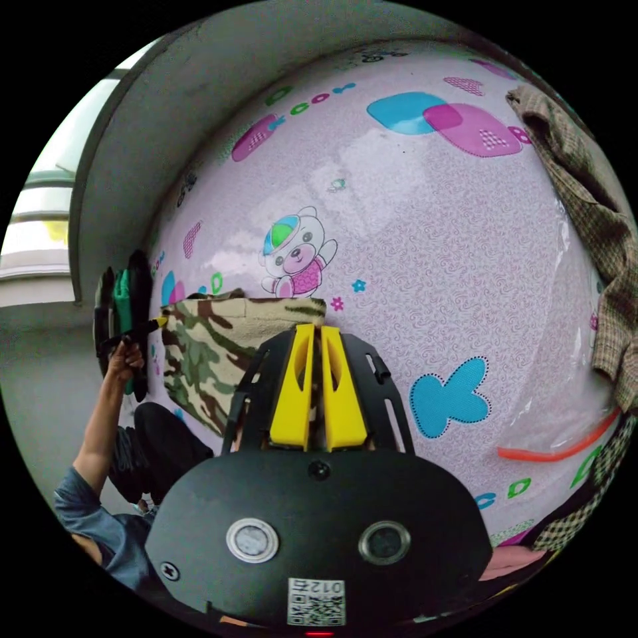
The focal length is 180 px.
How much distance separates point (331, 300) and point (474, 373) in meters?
0.167

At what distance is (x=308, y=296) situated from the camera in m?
0.215

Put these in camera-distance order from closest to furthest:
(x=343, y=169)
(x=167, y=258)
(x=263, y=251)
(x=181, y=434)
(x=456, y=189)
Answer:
(x=456, y=189) → (x=343, y=169) → (x=263, y=251) → (x=181, y=434) → (x=167, y=258)

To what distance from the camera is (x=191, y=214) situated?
1.178 feet

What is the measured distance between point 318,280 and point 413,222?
0.398 feet

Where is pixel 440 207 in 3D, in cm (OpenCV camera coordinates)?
(12.3, -11.7, 14.3)

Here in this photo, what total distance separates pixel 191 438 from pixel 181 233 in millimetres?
553

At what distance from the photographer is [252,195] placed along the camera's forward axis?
255 mm

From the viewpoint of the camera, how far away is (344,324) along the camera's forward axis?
7.73 inches

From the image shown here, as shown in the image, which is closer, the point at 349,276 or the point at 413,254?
the point at 413,254

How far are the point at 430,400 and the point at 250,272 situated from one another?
11.05 inches

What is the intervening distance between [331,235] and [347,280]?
5.7 cm

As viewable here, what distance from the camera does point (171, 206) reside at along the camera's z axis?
44.7 cm

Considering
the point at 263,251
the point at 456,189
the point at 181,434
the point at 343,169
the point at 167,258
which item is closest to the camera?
the point at 456,189

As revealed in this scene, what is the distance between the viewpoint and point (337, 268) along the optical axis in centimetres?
19.7

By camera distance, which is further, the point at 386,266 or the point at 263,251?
the point at 263,251

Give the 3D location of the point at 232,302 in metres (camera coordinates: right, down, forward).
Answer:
(-0.114, -0.026, 0.226)

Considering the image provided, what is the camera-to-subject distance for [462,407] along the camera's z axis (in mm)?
142

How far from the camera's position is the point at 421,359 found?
0.531ft

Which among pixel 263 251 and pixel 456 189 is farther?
pixel 263 251

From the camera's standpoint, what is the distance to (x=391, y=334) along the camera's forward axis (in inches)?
6.85

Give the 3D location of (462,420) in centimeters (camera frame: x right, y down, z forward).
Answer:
(14.6, 10.0, 14.2)

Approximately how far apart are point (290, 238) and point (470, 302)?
0.216 m
